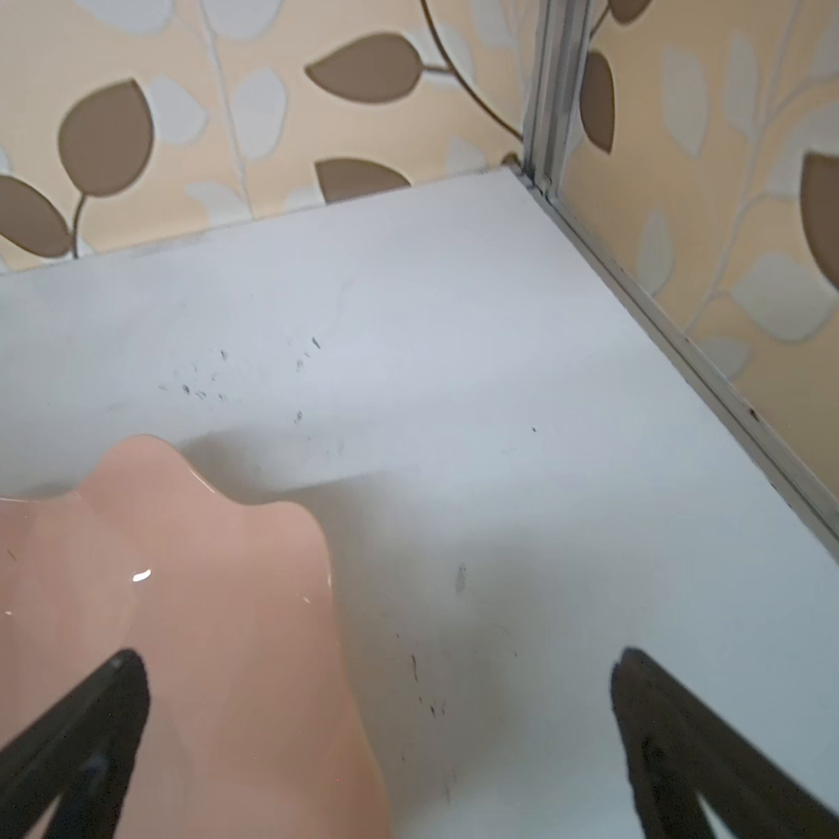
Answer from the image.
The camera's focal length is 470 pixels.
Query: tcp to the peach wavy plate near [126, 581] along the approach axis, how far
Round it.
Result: Estimated 12 centimeters.
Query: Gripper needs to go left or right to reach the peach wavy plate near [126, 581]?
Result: left
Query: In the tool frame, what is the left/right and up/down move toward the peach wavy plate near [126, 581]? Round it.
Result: It's 13 centimeters left and 10 centimeters down in the gripper's frame.
